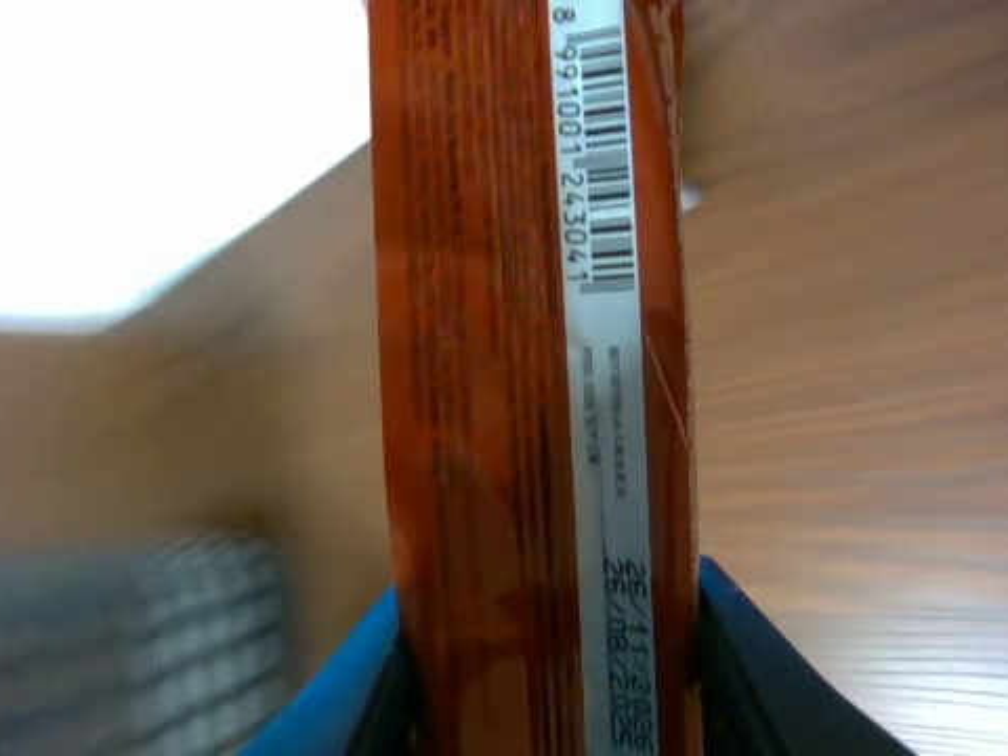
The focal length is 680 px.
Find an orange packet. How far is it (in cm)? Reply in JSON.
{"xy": [523, 87], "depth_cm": 7.4}
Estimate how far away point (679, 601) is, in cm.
7.2
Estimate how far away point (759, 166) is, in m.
0.325
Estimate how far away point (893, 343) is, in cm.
29.0
